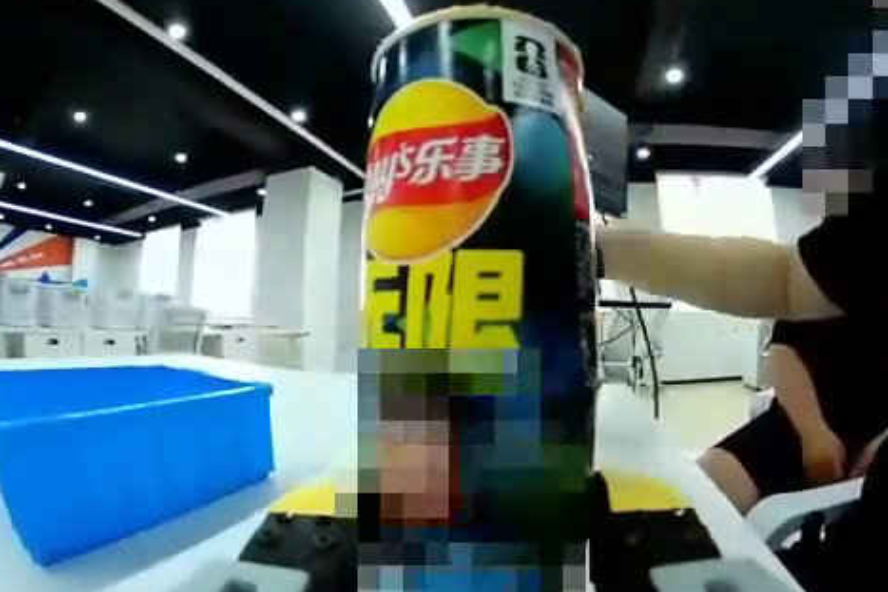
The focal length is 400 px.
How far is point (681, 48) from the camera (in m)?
2.427
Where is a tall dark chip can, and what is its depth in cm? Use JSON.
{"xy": [478, 366], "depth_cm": 8.4}
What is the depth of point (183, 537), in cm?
14.2
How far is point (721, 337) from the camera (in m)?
4.107
